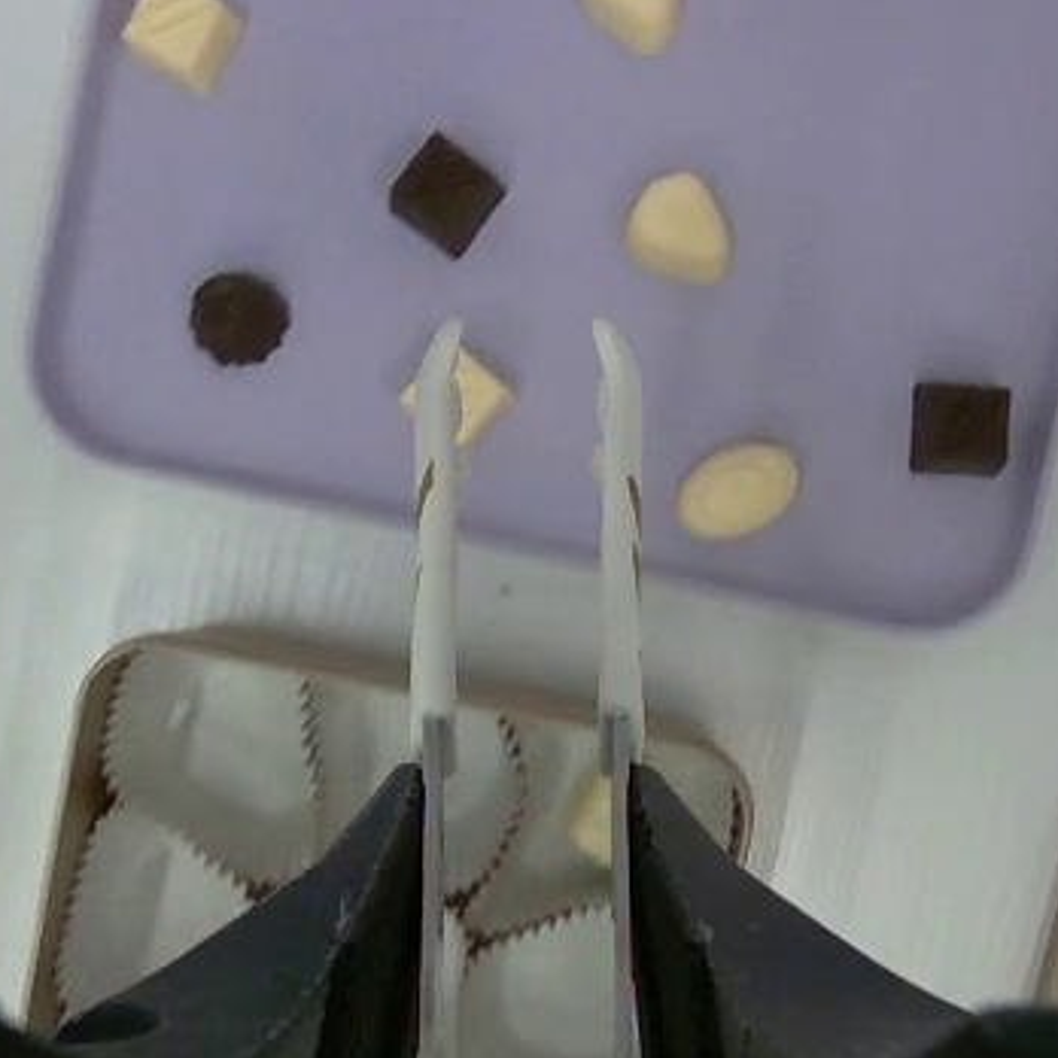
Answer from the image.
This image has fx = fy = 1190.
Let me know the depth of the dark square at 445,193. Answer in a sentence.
The camera is 0.346 metres from the dark square at 445,193.
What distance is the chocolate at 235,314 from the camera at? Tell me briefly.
Depth: 0.350 metres.
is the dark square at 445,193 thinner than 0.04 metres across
Yes
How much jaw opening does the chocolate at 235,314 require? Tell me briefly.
roughly 0.028 metres
